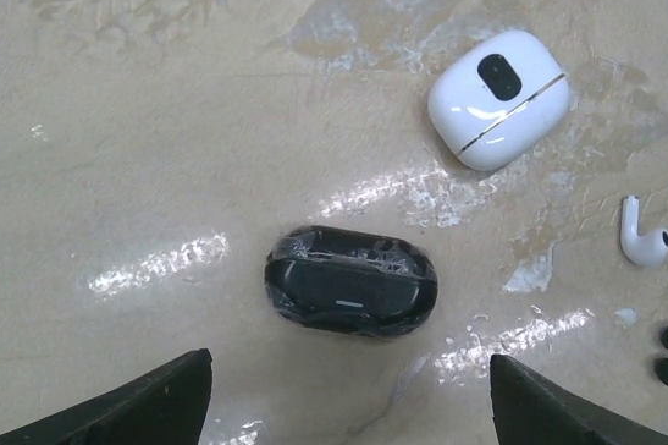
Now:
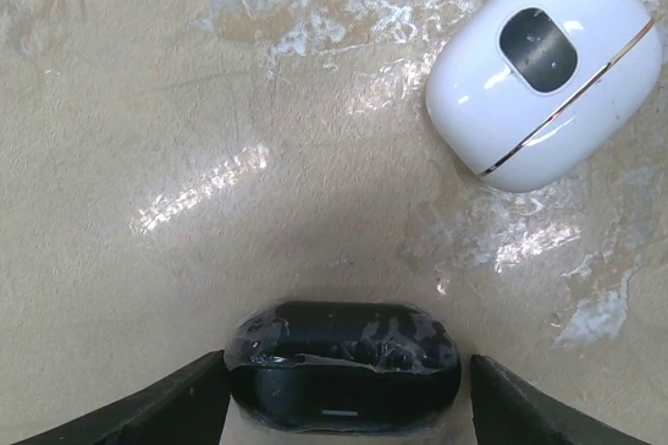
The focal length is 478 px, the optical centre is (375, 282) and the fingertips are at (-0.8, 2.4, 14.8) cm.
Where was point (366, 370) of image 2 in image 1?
[375, 269]
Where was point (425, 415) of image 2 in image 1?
[411, 315]
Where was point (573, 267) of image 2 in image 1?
[516, 234]
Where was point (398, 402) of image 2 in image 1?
[394, 299]
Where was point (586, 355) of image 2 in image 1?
[524, 301]
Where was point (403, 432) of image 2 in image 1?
[393, 332]
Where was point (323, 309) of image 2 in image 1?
[344, 231]
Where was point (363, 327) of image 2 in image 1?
[374, 241]
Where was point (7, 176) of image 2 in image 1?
[118, 118]
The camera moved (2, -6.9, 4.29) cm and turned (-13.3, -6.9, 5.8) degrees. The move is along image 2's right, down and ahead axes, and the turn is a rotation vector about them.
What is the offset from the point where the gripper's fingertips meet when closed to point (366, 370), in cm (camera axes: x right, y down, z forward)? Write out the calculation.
Same point in image 1: (375, 269)
Lens distortion: small
With the camera's turn undone = (375, 269) rotated by (13.3, 6.9, -5.8) degrees = (427, 152)
Shift in y = 152 - 370 = -218 px
Pixels from centre = 152 - 282 = -130 px
Depth = (focal length * move down - pixels from centre * move ahead) / shift = (478 * (-6.9) - (-130) * 4.29) / (-218) = (-3298.2 - (-557.7)) / (-218) = -2740.5 / (-218) = 12.6 cm
Right of the camera = (x - centre x) * depth / focal length = (366 - 375) * 12.6 / 478 = -0.2 cm
Down from the camera = (y - centre y) * depth / focal length = (370 - 282) * 12.6 / 478 = 2.3 cm
From the fingertips = (right, down, depth) - fingertips = (-0.2, 2.3, 12.6) - (-0.8, 2.4, 14.8) = (0.6, -0.1, -2.2) cm
Would the fingertips close on that exact spot? maybe
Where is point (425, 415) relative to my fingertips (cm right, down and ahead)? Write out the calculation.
Same point in image 1: (411, 315)
Lens distortion: small
With the camera's turn undone = (411, 315) rotated by (13.3, 6.9, -5.8) degrees = (468, 196)
Shift in y = 196 - 415 = -219 px
Pixels from centre = 196 - 282 = -86 px
Depth = (focal length * move down - pixels from centre * move ahead) / shift = (478 * (-6.9) - (-86) * 4.29) / (-219) = (-3298.2 - (-368.94)) / (-219) = -2929.26 / (-219) = 13.4 cm
Right of the camera = (x - centre x) * depth / focal length = (425 - 375) * 13.4 / 478 = 1.4 cm
Down from the camera = (y - centre y) * depth / focal length = (415 - 282) * 13.4 / 478 = 3.7 cm
From the fingertips = (right, down, depth) - fingertips = (1.4, 3.7, 13.4) - (-0.8, 2.4, 14.8) = (2.2, 1.3, -1.4) cm
Would the fingertips close on that exact spot? maybe
